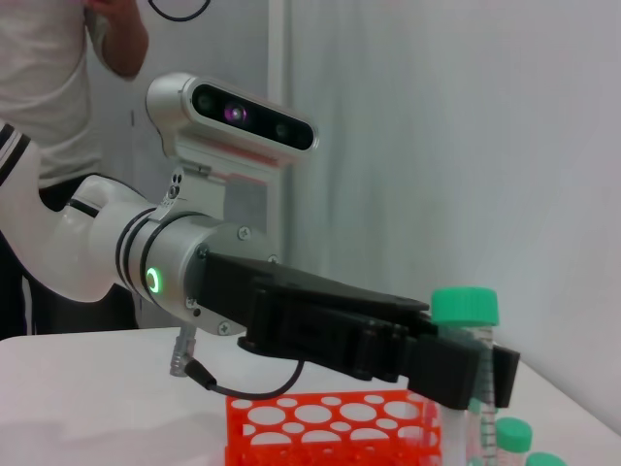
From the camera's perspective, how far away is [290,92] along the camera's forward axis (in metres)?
1.591

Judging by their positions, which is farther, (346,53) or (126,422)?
(346,53)

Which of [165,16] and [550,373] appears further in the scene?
[165,16]

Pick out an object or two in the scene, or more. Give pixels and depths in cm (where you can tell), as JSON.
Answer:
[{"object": "rack", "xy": [320, 423], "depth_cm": 43.4}, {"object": "person", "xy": [58, 87], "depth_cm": 99.6}, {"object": "capped tube", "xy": [465, 307]}]

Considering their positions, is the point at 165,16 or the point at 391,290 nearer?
the point at 391,290

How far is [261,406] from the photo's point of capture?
0.453 metres

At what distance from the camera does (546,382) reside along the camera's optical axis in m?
0.642

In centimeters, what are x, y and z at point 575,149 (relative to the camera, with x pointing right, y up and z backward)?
(26.2, 8.6, -60.1)

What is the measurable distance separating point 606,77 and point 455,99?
0.882 ft

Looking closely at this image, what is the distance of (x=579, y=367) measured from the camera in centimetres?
60.6

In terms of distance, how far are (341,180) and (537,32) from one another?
0.634m

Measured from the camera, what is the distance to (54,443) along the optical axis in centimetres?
47.1

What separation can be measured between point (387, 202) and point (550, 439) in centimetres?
55.4

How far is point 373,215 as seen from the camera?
108.9cm

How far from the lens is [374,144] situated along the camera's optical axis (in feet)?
3.537

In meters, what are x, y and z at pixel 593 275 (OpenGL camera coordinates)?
(0.272, -0.040, -0.584)

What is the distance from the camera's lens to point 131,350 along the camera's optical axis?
2.069 feet

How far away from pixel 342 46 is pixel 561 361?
2.660 feet
